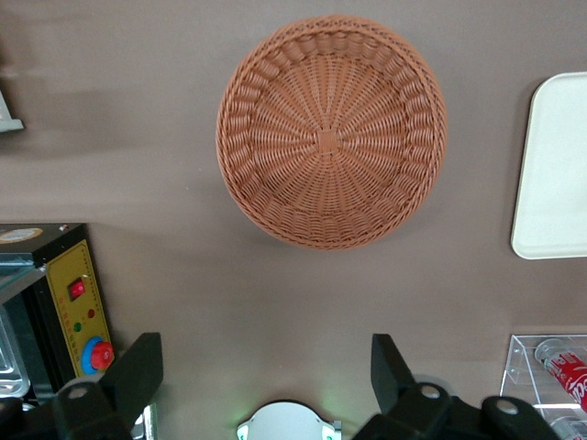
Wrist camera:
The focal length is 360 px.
Operator: Does pointing the jaws straight at the basket at (x=331, y=131) require an upward or a downward shift in the gripper camera image?
Robot: up
Operator: From the fingertips, how far forward (along the gripper axis) is the basket at (x=331, y=131)? No need to be exact.
Robot: 14 inches
Operator: Is the basket at (x=331, y=131) to the gripper's left or to its right?
Robot: right
